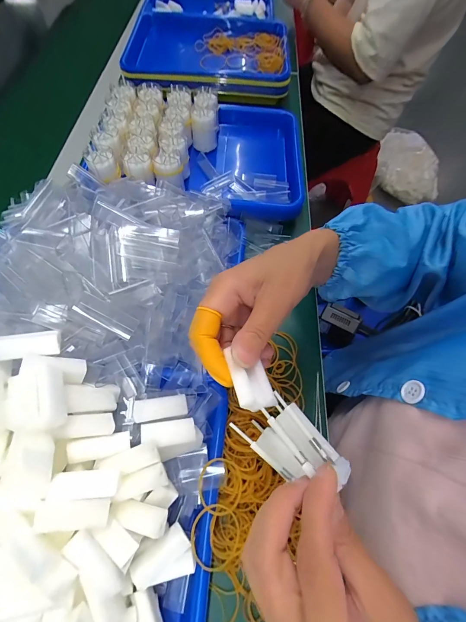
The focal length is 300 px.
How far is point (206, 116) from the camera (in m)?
0.49
